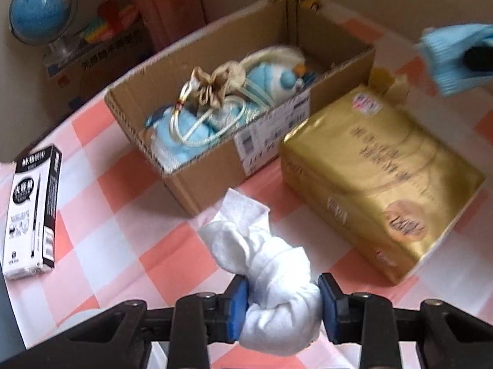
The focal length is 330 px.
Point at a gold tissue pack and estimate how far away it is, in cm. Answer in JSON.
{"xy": [377, 179], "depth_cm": 21.6}
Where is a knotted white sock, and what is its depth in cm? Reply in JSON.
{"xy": [266, 271], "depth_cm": 14.0}
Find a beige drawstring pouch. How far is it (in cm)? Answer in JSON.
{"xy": [216, 83], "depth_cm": 26.9}
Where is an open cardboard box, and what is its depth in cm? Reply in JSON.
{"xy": [217, 161], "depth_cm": 24.2}
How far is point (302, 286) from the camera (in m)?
0.136
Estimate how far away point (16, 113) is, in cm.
86.4
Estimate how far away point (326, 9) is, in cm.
42.7
